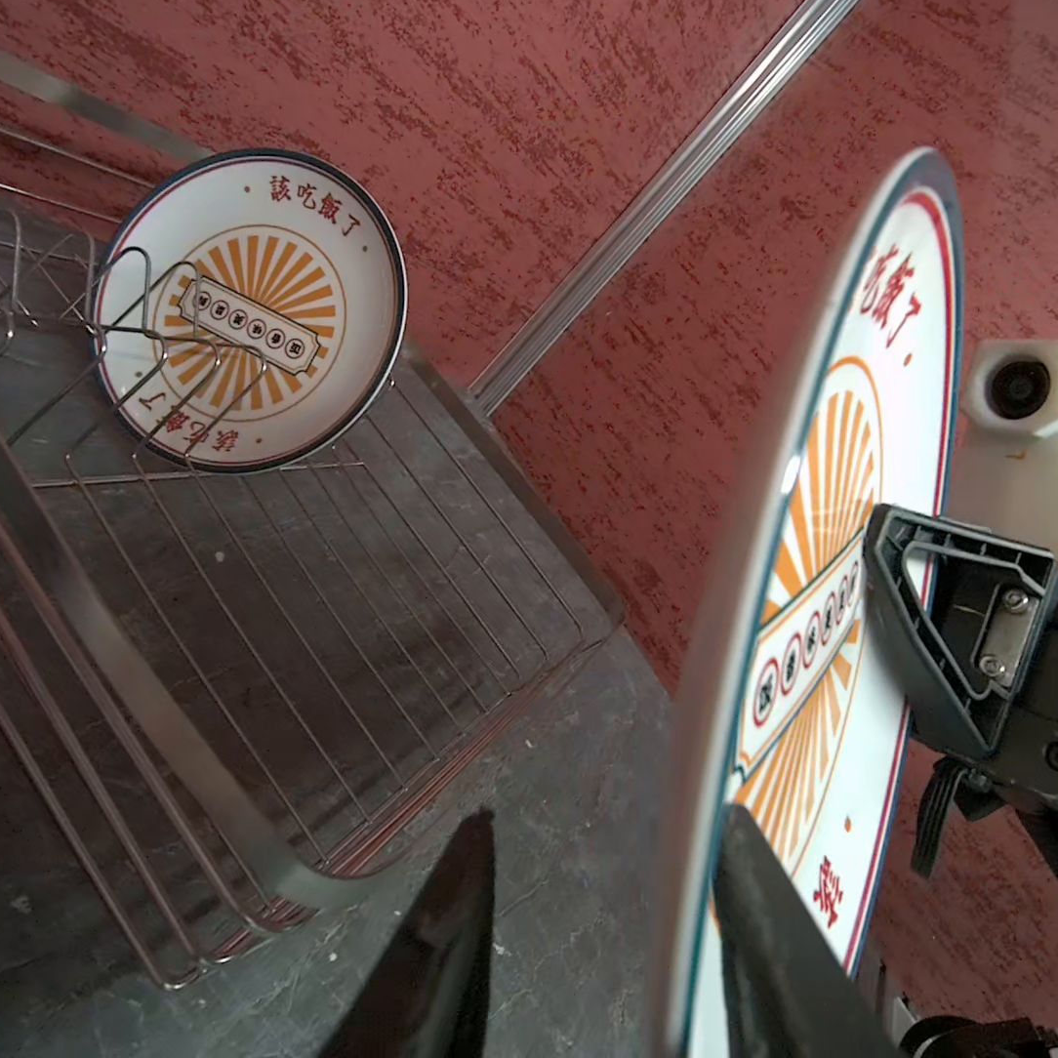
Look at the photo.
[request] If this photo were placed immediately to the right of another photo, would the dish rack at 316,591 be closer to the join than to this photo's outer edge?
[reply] Yes.
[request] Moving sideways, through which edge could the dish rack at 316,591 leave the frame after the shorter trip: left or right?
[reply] Left.
